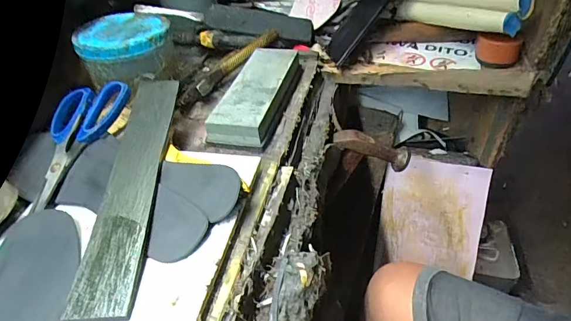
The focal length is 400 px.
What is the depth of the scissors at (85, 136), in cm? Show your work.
Opposite edges: (129, 88), (29, 213)
Actual size across the line of sight ≈ 15.9 cm
Size in pixels = √((129 − 29)² + (213 − 88)²) = 160 px
Depth = focal length × actual size / size in pixels = 400 × 15.9 / 160 = 39.8 cm
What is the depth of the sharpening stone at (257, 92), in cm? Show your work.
Opposite edges: (279, 48), (227, 145)
Actual size across the line of sight ≈ 13.3 cm
Size in pixels = √((279 − 227)² + (145 − 48)²) = 110 px
Depth = focal length × actual size / size in pixels = 400 × 13.3 / 110 = 48.4 cm
